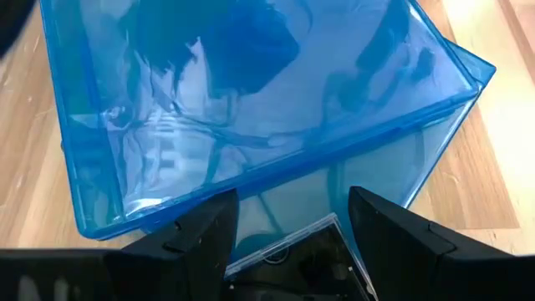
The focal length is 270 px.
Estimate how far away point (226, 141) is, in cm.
12.0
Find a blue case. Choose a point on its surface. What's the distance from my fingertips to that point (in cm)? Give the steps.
Where the fingertips would meet: pixel (294, 200), depth ≈ 11.0 cm
Blue case: pixel (221, 93), depth ≈ 13.0 cm
Forward = object depth - fingertip depth = 13.0 - 11.0 = 2.0 cm
Right of the fingertips ≈ -3.3 cm
Down from the fingertips ≈ -4.8 cm
Distance = √(forward² + right² + down²) = √(2.0² + (-3.3)² + (-4.8)²) = 6.2 cm
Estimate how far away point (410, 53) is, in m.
0.139
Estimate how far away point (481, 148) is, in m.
0.141
